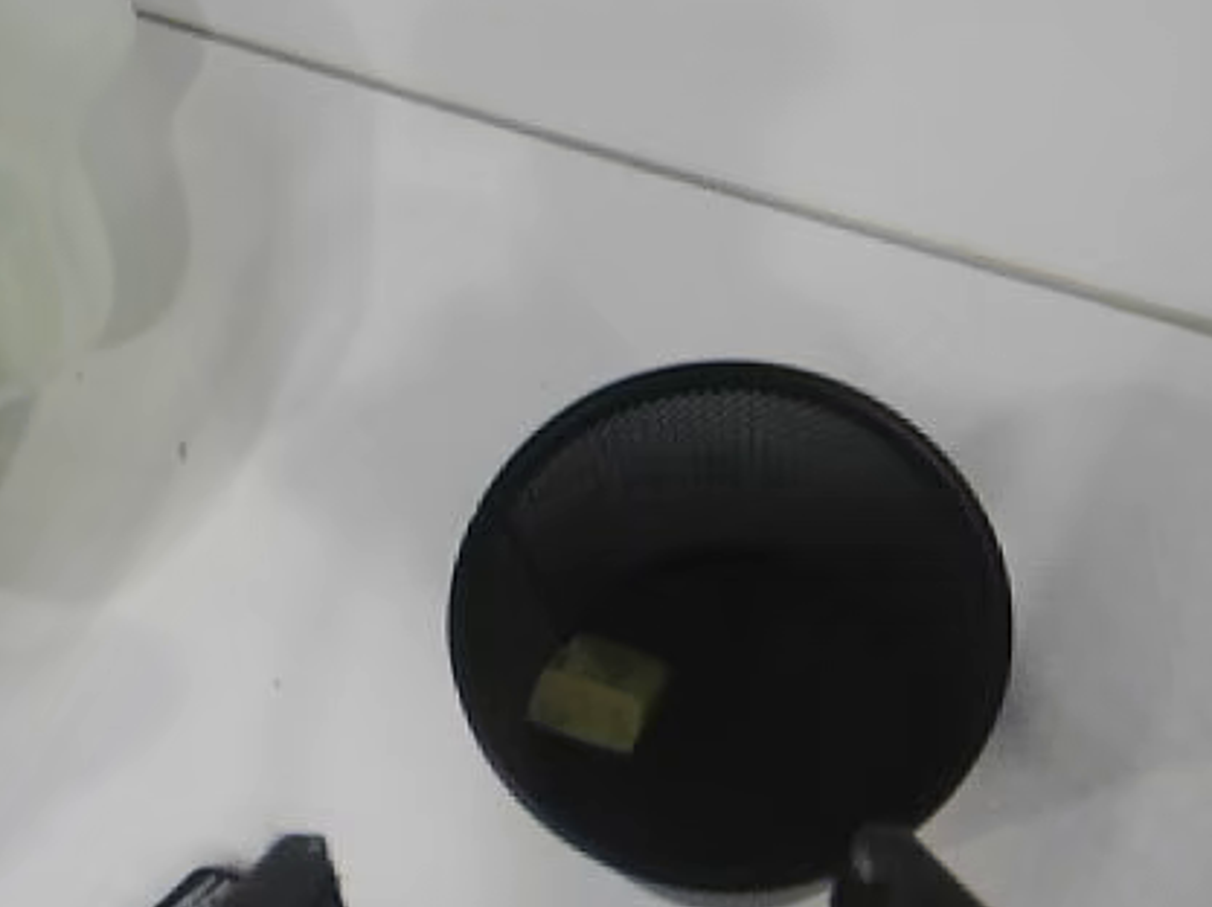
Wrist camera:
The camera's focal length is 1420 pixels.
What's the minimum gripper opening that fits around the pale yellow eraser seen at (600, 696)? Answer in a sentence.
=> The estimated width of the pale yellow eraser seen at (600, 696) is 2.2 cm.
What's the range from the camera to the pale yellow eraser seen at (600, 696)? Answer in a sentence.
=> From where the picture was taken, the pale yellow eraser seen at (600, 696) is about 27.9 cm away.
